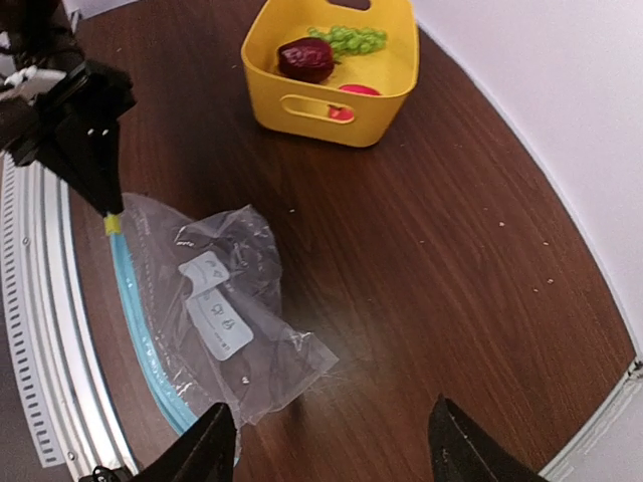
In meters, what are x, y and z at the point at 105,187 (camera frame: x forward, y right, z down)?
(0.210, -0.160, -0.037)

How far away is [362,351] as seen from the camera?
34.9 cm

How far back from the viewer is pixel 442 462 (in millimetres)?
80

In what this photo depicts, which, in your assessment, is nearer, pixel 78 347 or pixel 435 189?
pixel 78 347

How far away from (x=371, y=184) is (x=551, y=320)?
0.317 m

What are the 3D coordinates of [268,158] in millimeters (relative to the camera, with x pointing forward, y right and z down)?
(428, -75, -104)

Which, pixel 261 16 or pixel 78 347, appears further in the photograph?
pixel 261 16

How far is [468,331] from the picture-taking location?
1.226 feet

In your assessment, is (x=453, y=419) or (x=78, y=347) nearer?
(x=453, y=419)

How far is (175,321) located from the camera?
21.2cm

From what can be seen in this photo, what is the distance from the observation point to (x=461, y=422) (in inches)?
2.90

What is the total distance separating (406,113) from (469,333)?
1.095 feet

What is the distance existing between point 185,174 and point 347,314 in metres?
0.262

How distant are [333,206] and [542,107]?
417 mm

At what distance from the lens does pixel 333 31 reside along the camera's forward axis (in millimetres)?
489

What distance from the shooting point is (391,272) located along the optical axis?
0.390m

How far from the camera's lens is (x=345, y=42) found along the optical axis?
50.2 cm

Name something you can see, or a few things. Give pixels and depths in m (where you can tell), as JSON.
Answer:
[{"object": "white label", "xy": [216, 311]}, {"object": "yellow basket", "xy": [301, 115], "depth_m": 0.389}]
